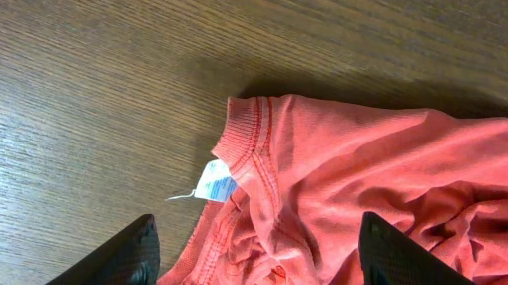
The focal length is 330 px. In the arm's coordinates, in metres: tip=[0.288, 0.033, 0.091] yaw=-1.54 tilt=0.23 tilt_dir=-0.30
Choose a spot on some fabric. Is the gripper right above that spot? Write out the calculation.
Fabric: pixel (470, 180)
Where the gripper would land: (248, 146)
Offset right in the image ≈ 0.136 m
Offset up in the image ≈ -0.028 m
Image right, in the arm's axes = (cos(yaw), sin(yaw)) = (cos(-1.54), sin(-1.54)) = (0.031, -1.000)
Image up, in the arm's axes = (-sin(yaw), cos(yaw)) = (1.000, 0.031)
Move = offset right * image right + offset up * image up = 0.136 * (0.031, -1.000) + (-0.028) * (1.000, 0.031) = (-0.024, -0.137) m
New position = tip + move = (0.288, 0.033) + (-0.024, -0.137) = (0.264, -0.104) m
Distance to move = sqrt((-0.024)^2 + (-0.137)^2) = 0.139 m
Lined up (within 0.02 m)? 0.139 >= 0.02, so no
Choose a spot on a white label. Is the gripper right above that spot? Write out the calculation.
White label: pixel (217, 184)
Where the gripper would land: (248, 146)
Offset right in the image ≈ -0.018 m
Offset up in the image ≈ -0.031 m
Image right, in the arm's axes = (cos(yaw), sin(yaw)) = (cos(-1.54), sin(-1.54)) = (0.031, -1.000)
Image up, in the arm's axes = (-sin(yaw), cos(yaw)) = (1.000, 0.031)
Move = offset right * image right + offset up * image up = -0.018 * (0.031, -1.000) + (-0.031) * (1.000, 0.031) = (-0.032, 0.017) m
New position = tip + move = (0.288, 0.033) + (-0.032, 0.017) = (0.256, 0.050) m
Distance to move = sqrt((-0.032)^2 + 0.017^2) = 0.036 m
Lined up (within 0.02 m)? 0.036 >= 0.02, so no
